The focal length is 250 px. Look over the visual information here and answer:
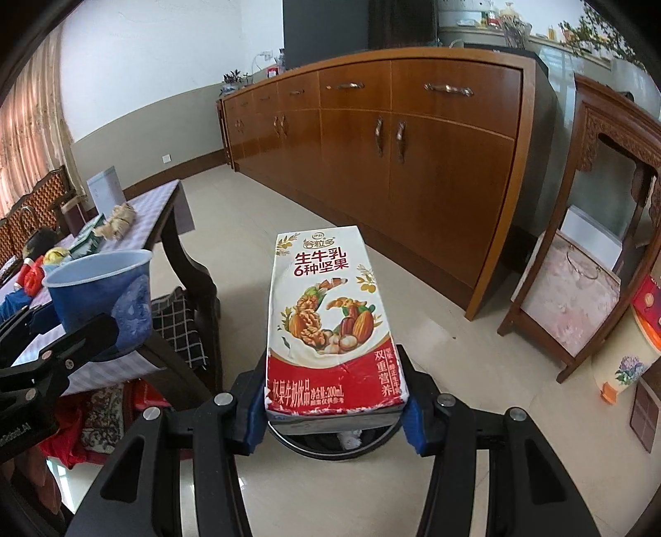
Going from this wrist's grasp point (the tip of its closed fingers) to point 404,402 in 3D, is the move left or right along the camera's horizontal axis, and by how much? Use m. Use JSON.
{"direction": "right", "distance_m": 0.024}

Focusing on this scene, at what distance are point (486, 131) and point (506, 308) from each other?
600 mm

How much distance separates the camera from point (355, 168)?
0.86m

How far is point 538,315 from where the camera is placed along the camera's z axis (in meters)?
0.55

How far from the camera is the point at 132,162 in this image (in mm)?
1767

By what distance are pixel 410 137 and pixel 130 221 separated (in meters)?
0.72

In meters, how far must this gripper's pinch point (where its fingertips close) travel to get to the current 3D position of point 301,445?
0.25

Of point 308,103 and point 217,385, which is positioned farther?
point 308,103

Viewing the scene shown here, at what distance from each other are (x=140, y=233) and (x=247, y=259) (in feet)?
2.29

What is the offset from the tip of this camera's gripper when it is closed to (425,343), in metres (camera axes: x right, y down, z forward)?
(0.263, 0.132, 0.549)

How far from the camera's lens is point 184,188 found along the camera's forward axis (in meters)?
1.97

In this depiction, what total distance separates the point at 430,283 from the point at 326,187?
0.61m

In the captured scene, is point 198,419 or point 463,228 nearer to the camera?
point 198,419

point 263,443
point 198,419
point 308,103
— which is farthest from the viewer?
point 308,103

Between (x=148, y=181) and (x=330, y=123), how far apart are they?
7.591 ft

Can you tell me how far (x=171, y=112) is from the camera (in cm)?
172.6

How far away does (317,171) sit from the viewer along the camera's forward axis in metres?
1.07

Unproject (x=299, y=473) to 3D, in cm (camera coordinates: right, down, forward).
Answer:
(-7.3, 41.0, 43.8)

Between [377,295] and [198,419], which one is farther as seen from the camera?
[377,295]

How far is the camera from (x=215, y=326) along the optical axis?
65.1 centimetres

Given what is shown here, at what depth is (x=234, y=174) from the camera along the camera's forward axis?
202.7 centimetres

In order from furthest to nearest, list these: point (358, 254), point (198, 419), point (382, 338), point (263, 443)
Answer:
1. point (263, 443)
2. point (358, 254)
3. point (382, 338)
4. point (198, 419)

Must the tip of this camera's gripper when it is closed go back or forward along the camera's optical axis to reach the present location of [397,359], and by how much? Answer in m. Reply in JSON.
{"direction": "back", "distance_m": 0.040}

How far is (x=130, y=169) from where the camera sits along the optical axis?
5.877 feet

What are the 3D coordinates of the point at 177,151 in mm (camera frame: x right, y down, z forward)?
(-1646, -1410, 2033)

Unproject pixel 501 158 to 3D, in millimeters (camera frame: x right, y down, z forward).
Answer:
(385, -288, 433)

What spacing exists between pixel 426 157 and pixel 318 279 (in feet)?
2.15
